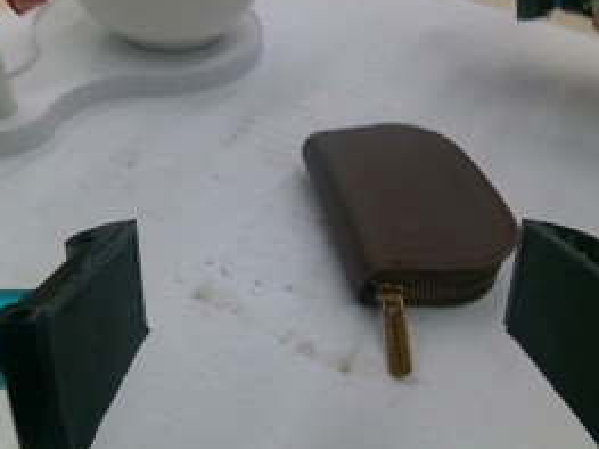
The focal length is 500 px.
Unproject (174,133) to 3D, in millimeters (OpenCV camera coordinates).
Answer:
(-76, -55, 298)

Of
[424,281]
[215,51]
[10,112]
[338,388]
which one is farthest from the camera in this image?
[215,51]

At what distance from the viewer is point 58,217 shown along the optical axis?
0.777ft

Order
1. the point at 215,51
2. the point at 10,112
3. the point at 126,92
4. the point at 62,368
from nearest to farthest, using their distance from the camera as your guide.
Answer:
the point at 62,368, the point at 10,112, the point at 126,92, the point at 215,51

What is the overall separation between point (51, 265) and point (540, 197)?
272mm

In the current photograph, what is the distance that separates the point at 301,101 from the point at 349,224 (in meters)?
0.146

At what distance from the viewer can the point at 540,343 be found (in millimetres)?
97

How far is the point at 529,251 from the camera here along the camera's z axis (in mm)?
102

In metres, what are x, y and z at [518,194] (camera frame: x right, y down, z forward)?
(0.130, -0.017, 0.300)

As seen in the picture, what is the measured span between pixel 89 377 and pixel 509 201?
10.58 inches

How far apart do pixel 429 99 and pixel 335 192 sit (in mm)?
169

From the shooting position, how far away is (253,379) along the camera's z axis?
0.190 metres

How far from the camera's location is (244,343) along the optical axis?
202 millimetres

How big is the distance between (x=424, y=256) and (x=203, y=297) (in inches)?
3.83

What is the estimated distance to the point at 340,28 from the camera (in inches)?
17.36

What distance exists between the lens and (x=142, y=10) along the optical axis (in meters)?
0.301

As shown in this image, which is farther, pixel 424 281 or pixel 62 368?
pixel 424 281

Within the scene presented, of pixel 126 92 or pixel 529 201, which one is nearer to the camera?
pixel 529 201

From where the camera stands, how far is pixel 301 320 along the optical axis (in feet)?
0.701

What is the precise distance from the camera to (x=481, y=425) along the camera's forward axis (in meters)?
0.189

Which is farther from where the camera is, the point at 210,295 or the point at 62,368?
the point at 210,295

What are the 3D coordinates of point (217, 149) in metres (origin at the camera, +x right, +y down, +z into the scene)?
(-0.049, -0.044, 0.292)

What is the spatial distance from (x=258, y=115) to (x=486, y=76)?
20.4 centimetres
